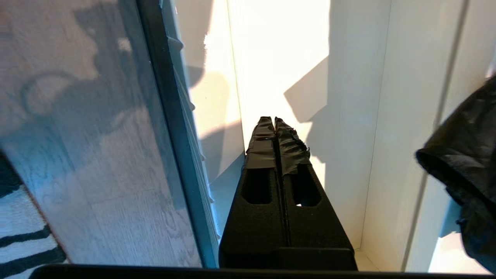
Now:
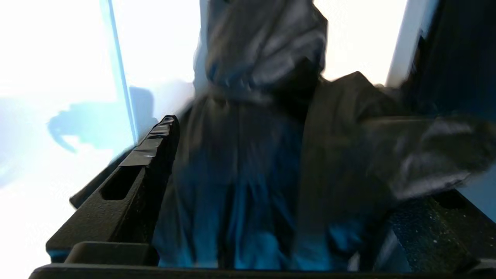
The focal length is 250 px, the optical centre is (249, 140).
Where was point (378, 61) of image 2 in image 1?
out of view
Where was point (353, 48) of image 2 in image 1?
out of view
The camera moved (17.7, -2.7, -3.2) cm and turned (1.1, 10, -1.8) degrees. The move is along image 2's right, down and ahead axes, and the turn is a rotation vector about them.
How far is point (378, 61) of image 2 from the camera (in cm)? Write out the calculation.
Match in image 1: out of view, so can't triangulate
Depth ≈ 24.7 cm
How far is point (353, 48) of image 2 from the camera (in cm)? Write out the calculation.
Match in image 1: out of view, so can't triangulate
Depth ≈ 23.1 cm
